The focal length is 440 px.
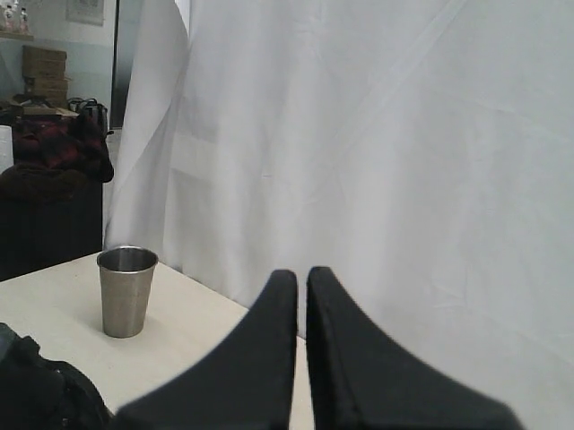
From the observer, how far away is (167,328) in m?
0.748

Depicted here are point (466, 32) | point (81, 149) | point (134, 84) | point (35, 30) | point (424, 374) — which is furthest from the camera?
point (35, 30)

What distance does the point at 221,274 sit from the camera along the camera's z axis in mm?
880

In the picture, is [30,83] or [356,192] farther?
[30,83]

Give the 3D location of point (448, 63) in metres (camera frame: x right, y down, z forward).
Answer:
(0.223, -0.185, 0.611)

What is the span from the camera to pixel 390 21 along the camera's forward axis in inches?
25.24

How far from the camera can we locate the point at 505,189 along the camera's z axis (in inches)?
23.59

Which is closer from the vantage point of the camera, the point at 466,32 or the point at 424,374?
the point at 424,374

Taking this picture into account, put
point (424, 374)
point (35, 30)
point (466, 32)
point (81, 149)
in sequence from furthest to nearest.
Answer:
point (35, 30)
point (81, 149)
point (466, 32)
point (424, 374)

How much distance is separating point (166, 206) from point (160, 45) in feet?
1.046

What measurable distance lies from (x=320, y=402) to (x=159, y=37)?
830 millimetres

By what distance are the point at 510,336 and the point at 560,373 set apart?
0.075 m

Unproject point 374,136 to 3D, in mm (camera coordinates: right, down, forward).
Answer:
(135, -93, 677)

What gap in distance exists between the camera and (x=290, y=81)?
0.731 meters

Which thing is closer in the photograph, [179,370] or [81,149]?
[179,370]

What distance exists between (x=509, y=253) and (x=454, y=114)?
0.205m

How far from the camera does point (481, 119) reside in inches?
23.63

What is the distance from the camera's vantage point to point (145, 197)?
948 millimetres

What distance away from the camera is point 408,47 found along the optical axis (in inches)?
24.95

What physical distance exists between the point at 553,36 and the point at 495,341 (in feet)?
1.373

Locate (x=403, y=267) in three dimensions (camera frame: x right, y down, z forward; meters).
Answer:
(0.183, 0.109, 0.691)

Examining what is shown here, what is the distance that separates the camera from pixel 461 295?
654mm

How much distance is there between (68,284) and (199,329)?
0.271m
